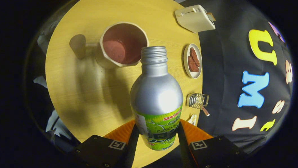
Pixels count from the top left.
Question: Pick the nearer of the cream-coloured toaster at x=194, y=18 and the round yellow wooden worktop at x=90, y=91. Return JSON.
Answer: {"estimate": "round yellow wooden worktop"}

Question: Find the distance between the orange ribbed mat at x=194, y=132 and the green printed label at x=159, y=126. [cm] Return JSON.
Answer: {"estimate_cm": 4.8}

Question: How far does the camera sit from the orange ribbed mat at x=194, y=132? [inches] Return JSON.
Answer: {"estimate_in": 3.6}

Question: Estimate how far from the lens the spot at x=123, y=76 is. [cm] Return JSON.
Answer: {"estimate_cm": 25.5}

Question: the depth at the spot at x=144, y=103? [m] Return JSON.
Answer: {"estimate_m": 0.086}

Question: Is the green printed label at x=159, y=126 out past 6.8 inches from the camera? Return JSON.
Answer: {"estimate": false}

